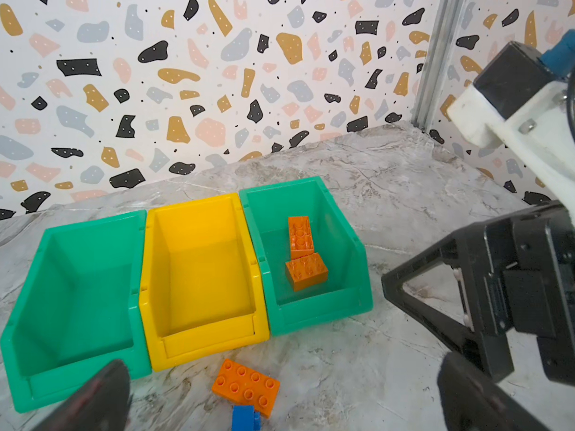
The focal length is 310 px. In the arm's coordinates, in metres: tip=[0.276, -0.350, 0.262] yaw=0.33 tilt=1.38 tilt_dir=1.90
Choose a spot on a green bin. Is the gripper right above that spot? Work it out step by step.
Green bin: at (331, 301)
Going straight down, the gripper lands: below the image
Offset right in the image ≈ 0.055 m
Offset up in the image ≈ 0.165 m
Image right, in the arm's axes = (cos(yaw), sin(yaw)) = (cos(0.33), sin(0.33)) = (0.946, 0.324)
Image up, in the arm's axes = (-sin(yaw), cos(yaw)) = (-0.324, 0.946)
Move = offset right · image right + offset up · image up = 0.055 · (0.946, 0.324) + 0.165 · (-0.324, 0.946) = (-0.001, 0.174) m
Goal = tip + move = (0.276, -0.350) + (-0.001, 0.174) = (0.275, -0.176) m
Length of the move = √((-0.001)² + 0.174²) = 0.174 m
Lined up (within 0.02 m)? 0.174 ≥ 0.02, so no
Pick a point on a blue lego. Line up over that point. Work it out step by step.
Blue lego: at (246, 418)
Going straight down, the gripper lands: below the image
Offset right in the image ≈ -0.030 m
Offset up in the image ≈ 0.062 m
Image right, in the arm's axes = (cos(yaw), sin(yaw)) = (cos(0.33), sin(0.33)) = (0.946, 0.324)
Image up, in the arm's axes = (-sin(yaw), cos(yaw)) = (-0.324, 0.946)
Move = offset right · image right + offset up · image up = -0.030 · (0.946, 0.324) + 0.062 · (-0.324, 0.946) = (-0.048, 0.049) m
Goal = tip + move = (0.276, -0.350) + (-0.048, 0.049) = (0.228, -0.301) m
Length of the move = √((-0.048)² + 0.049²) = 0.069 m
Lined up before the move (within 0.02 m)? 0.069 ≥ 0.02, so no
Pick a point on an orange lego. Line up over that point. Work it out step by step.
Orange lego: at (246, 386)
Going straight down, the gripper lands: below the image
Offset right in the image ≈ -0.034 m
Offset up in the image ≈ 0.094 m
Image right, in the arm's axes = (cos(yaw), sin(yaw)) = (cos(0.33), sin(0.33)) = (0.946, 0.324)
Image up, in the arm's axes = (-sin(yaw), cos(yaw)) = (-0.324, 0.946)
Move = offset right · image right + offset up · image up = -0.034 · (0.946, 0.324) + 0.094 · (-0.324, 0.946) = (-0.063, 0.078) m
Goal = tip + move = (0.276, -0.350) + (-0.063, 0.078) = (0.213, -0.272) m
Length of the move = √((-0.063)² + 0.078²) = 0.100 m
Lined up before the move (within 0.02 m)? 0.100 ≥ 0.02, so no
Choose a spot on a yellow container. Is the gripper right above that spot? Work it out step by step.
Yellow container: at (202, 308)
Going straight down, the gripper lands: below the image
Offset right in the image ≈ -0.097 m
Offset up in the image ≈ 0.181 m
Image right, in the arm's axes = (cos(yaw), sin(yaw)) = (cos(0.33), sin(0.33)) = (0.946, 0.324)
Image up, in the arm's axes = (-sin(yaw), cos(yaw)) = (-0.324, 0.946)
Move = offset right · image right + offset up · image up = -0.097 · (0.946, 0.324) + 0.181 · (-0.324, 0.946) = (-0.150, 0.140) m
Goal = tip + move = (0.276, -0.350) + (-0.150, 0.140) = (0.126, -0.210) m
Length of the move = √((-0.150)² + 0.140²) = 0.205 m
Lined up (within 0.02 m)? 0.205 ≥ 0.02, so no
